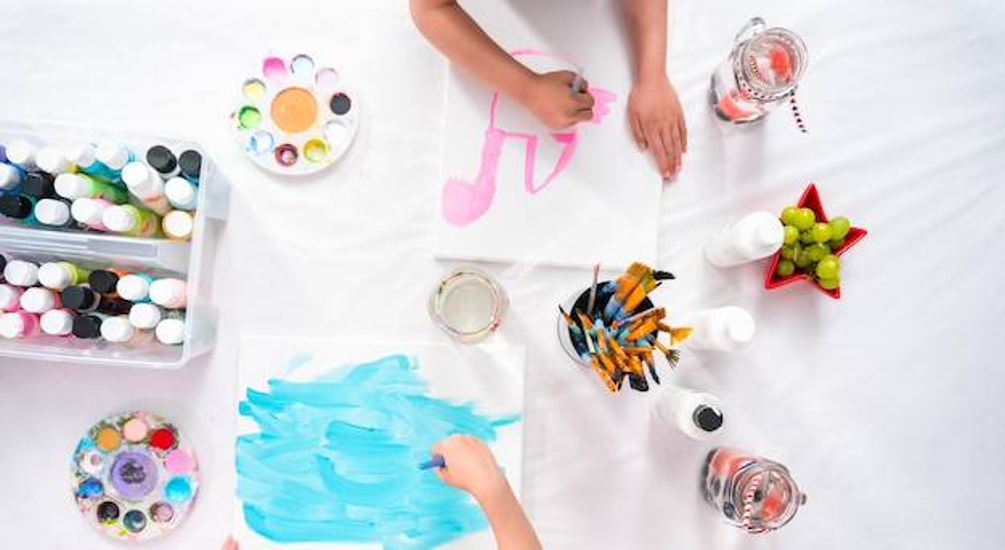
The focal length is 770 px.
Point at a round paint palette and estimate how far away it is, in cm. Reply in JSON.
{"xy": [134, 477], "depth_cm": 96.7}
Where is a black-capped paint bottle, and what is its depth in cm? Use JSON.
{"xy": [689, 411], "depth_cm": 92.1}
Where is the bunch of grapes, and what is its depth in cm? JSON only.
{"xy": [811, 246], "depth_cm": 99.5}
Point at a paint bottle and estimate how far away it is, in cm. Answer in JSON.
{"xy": [745, 239], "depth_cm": 92.4}
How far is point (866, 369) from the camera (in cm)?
105.1
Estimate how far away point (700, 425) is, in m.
0.905
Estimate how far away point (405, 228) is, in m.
1.000
